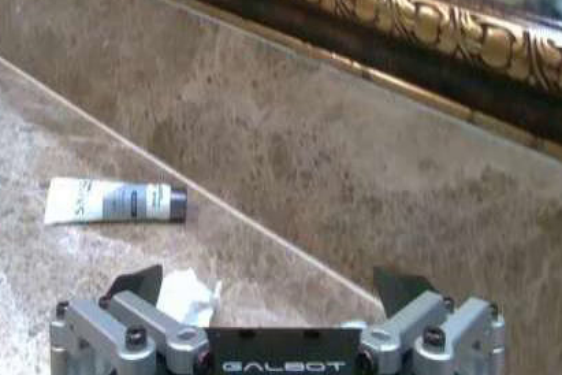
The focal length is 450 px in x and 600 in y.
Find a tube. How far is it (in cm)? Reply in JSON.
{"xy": [115, 203], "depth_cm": 36.8}
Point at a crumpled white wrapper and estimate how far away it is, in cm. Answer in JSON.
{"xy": [188, 294], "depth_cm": 31.5}
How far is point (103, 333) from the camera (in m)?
0.134
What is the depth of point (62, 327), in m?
0.154
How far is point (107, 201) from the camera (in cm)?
36.7
